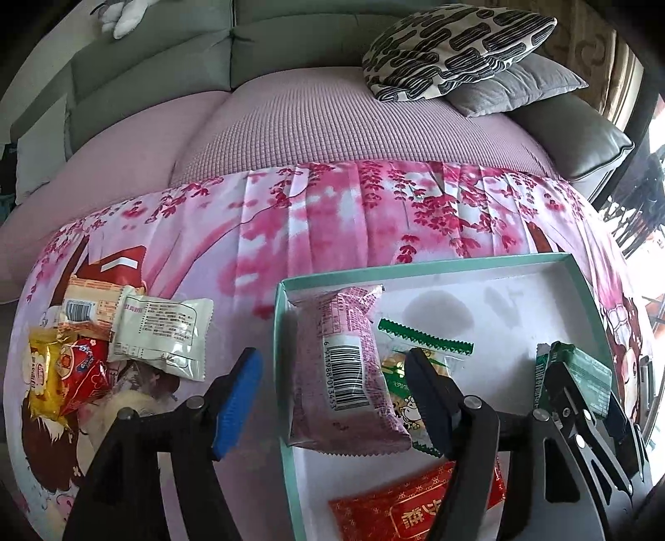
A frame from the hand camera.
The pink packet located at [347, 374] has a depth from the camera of 11.4 cm.
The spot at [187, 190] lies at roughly 26.2 cm from the camera.
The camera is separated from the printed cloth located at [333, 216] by 23.2 cm.
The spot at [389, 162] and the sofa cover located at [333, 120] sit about 12.1 cm from each other.
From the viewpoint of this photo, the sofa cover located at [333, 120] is 32.3 cm away.
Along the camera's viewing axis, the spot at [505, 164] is 30.2 cm out.
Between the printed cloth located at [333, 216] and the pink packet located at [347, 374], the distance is 15.9 cm.
